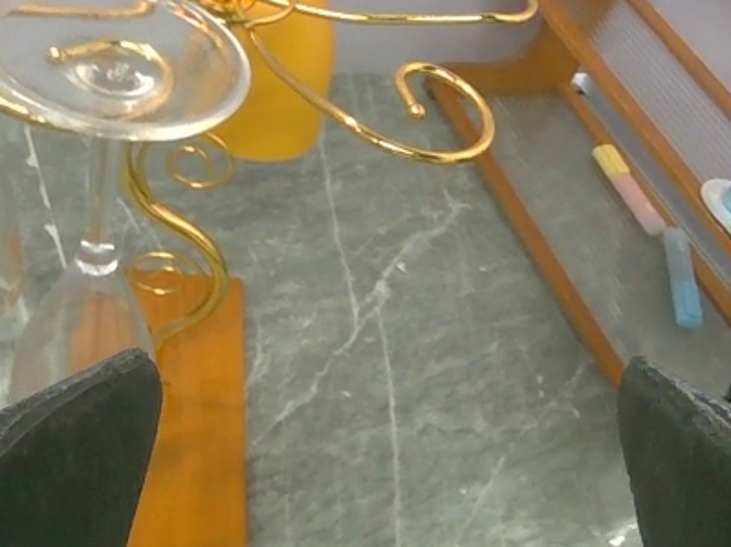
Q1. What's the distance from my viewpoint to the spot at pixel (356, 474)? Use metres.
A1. 0.537 m

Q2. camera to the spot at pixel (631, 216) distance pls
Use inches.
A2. 30.9 in

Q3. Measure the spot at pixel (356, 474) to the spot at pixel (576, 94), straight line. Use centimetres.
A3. 53.9 cm

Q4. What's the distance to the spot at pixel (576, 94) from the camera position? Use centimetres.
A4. 87.8 cm

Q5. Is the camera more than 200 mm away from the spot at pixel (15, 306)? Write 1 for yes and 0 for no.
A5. 1

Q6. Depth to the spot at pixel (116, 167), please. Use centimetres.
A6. 23.5 cm

